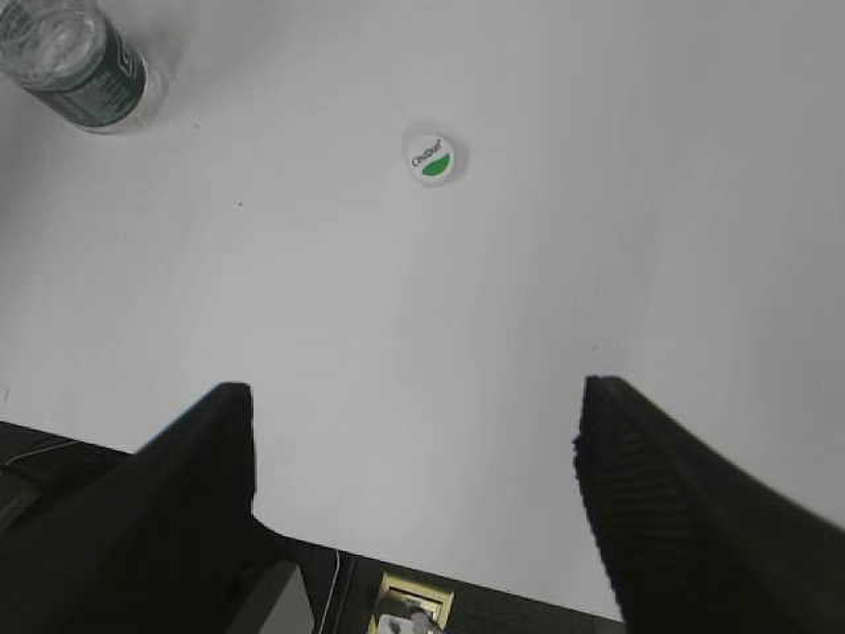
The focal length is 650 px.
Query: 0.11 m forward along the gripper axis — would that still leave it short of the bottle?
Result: Yes.
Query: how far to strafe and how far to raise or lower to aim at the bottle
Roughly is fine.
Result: Left: 0.17 m, up: 0.05 m.
